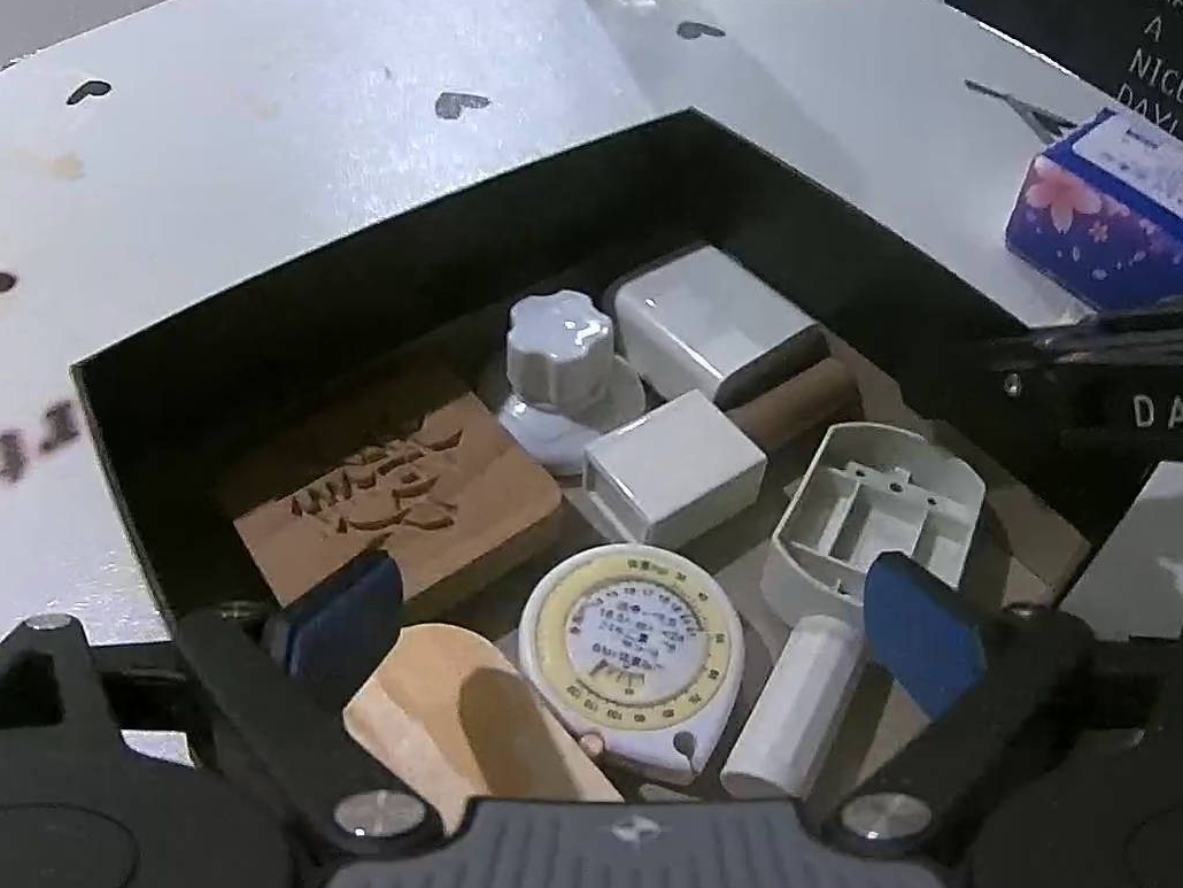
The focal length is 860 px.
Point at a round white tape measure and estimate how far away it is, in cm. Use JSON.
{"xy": [632, 639], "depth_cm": 18.3}
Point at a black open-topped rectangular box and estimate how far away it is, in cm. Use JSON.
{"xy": [178, 400], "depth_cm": 18.8}
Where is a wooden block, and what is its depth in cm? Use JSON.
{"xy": [408, 462], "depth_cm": 21.0}
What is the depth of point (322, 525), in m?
0.194
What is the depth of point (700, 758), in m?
0.167
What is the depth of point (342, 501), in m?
0.200
